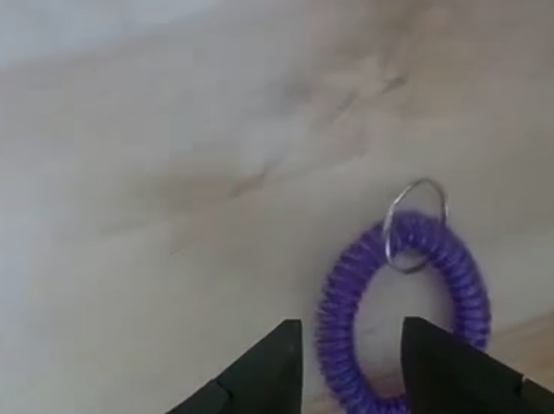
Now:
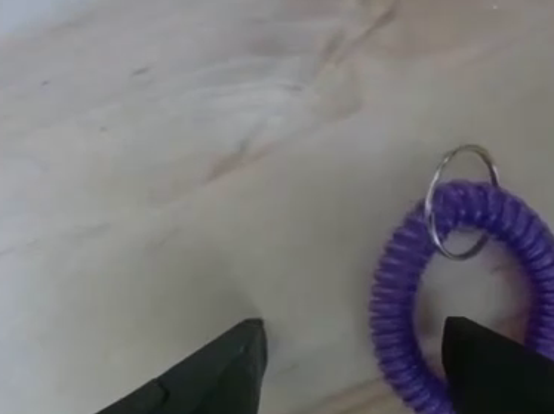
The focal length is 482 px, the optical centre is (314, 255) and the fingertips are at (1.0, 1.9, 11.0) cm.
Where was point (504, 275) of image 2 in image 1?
[434, 298]
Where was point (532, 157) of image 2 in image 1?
[481, 207]
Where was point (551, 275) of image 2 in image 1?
[472, 305]
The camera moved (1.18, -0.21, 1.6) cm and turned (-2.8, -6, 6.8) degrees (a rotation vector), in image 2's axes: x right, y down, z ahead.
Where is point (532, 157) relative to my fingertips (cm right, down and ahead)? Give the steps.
In image 1: (481, 207)
Lens distortion: small
Without the rotation = (481, 207) rotated by (2.8, 6, -6.8) degrees = (532, 157)
Shift in x = 532 - 532 = 0 px, too small to triangulate
Estimated depth ≈ 10.6 cm
Right of the camera = (x - centre x) · depth / focal length = (532 - 314) · 10.6 / 482 = 4.8 cm
Down from the camera = (y - centre y) · depth / focal length = (157 - 255) · 10.6 / 482 = -2.2 cm
From the fingertips = (right, down, depth) - fingertips = (4.8, -2.2, 10.6) - (1.0, 1.9, 11.0) = (3.8, -4.1, -0.4) cm
Would closing now pinch that exact spot? no
